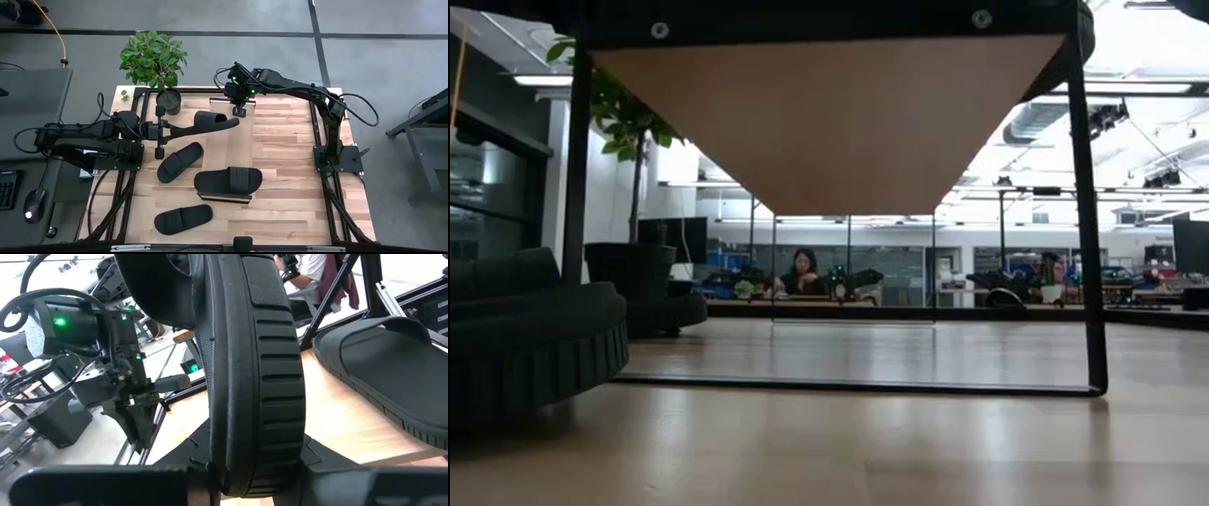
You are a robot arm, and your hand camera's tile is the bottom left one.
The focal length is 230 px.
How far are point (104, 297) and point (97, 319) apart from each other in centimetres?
2.8

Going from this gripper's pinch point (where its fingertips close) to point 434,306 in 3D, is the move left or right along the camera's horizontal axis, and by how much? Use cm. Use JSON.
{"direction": "right", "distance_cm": 60.9}

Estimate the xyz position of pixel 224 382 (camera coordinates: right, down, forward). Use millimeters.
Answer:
(0, 0, 64)

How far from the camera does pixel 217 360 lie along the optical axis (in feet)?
0.217

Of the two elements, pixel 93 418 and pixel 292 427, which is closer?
pixel 292 427

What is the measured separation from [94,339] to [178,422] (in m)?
0.446

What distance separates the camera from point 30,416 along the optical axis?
308.7cm

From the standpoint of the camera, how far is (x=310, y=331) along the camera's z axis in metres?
0.686

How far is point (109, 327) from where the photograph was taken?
0.278 meters

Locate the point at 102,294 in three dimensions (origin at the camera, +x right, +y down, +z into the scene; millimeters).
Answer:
(-151, -106, 274)

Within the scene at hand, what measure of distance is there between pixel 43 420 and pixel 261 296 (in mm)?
3917

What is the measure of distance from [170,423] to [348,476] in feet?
2.322

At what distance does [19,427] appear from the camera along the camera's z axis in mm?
3094

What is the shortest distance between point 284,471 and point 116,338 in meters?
0.285

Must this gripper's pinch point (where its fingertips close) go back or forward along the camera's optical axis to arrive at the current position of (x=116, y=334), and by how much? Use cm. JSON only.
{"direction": "forward", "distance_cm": 17.7}

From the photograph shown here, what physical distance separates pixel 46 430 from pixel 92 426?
565 millimetres

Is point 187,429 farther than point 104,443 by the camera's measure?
No

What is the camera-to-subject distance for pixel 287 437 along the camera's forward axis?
0.061 metres

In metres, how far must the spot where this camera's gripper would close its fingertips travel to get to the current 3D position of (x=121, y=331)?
0.247

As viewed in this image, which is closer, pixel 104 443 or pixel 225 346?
pixel 225 346

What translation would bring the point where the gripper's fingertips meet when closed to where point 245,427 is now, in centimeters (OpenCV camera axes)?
(-0.5, -0.7, -5.0)

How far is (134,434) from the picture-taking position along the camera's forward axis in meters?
0.348

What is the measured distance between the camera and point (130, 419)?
1.100 feet

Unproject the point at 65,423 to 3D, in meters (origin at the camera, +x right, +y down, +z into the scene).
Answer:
(-2.290, 0.590, 3.223)

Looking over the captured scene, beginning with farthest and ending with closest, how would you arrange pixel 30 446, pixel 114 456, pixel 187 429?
pixel 30 446
pixel 114 456
pixel 187 429

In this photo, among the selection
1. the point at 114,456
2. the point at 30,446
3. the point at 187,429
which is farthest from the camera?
the point at 30,446

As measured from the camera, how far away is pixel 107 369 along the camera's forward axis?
0.297 m
